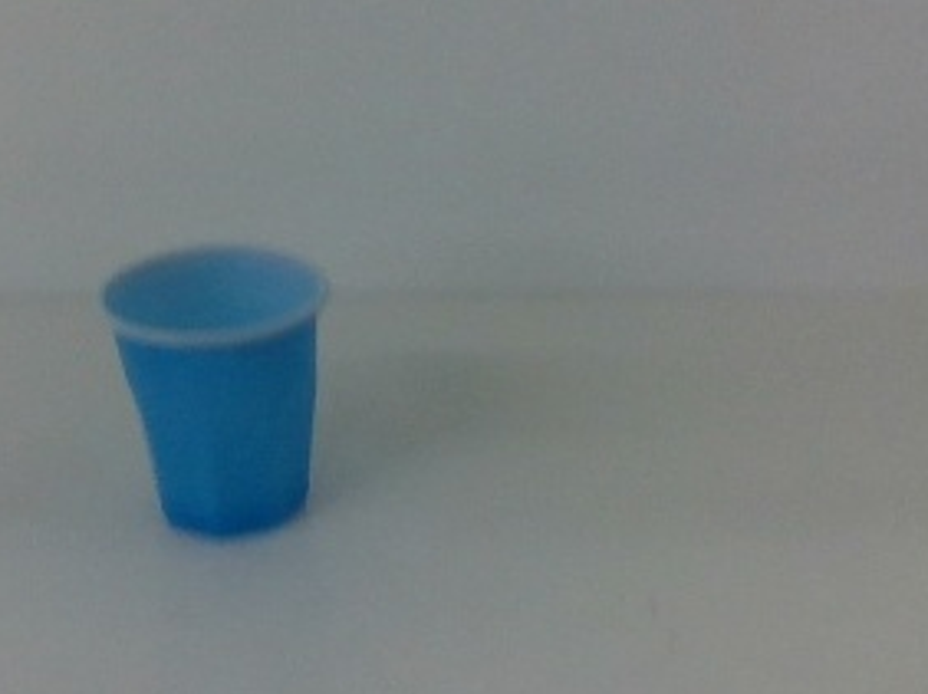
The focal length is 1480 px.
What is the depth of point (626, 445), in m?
0.531
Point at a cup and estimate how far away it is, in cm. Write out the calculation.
Position in the image: (208, 307)
Opposite edges: (213, 248), (213, 534)
Size in pixels = 534 - 248 = 286 px
Actual size ≈ 9.4 cm
Distance = focal length · actual size / size in pixels = 1480 · 9.4 / 286 = 48.6 cm
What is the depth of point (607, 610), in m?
0.438
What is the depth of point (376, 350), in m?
0.611
